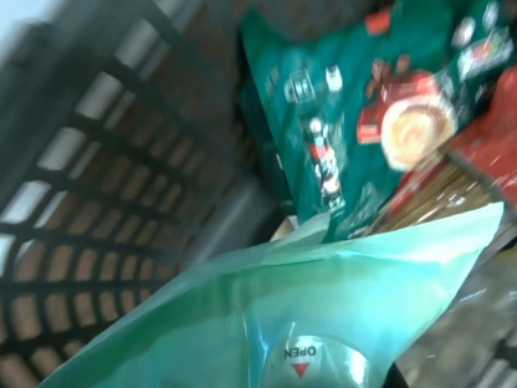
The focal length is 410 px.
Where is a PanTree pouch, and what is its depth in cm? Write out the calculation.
Position in the image: (352, 126)
Edges: (253, 133), (484, 92)
Span in pixels = √((484 − 253)² + (133 − 92)²) = 235 px
Actual span ≈ 16.4 cm
Distance from the camera = focal length × actual span ÷ span in pixels = 410 × 16.4 ÷ 235 = 28.6 cm
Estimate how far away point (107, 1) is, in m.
0.194
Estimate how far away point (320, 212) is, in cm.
28.2
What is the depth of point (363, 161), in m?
0.277
